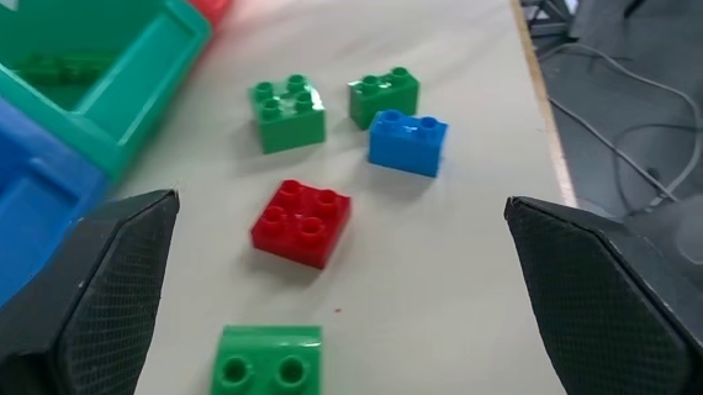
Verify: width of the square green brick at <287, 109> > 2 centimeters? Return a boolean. true
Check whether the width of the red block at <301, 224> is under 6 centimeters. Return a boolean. true
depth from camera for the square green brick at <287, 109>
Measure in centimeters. 23.7 centimeters
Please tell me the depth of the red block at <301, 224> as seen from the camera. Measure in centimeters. 19.1 centimeters
